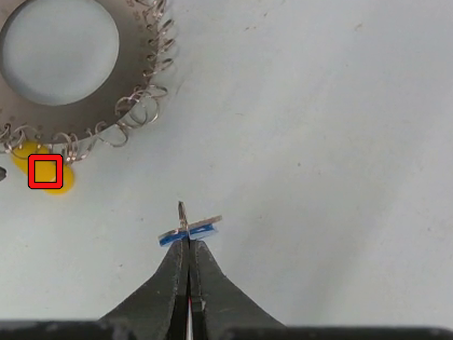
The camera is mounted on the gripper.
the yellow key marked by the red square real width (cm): 2.2
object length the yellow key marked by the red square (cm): 4.5
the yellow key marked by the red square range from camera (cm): 28.3
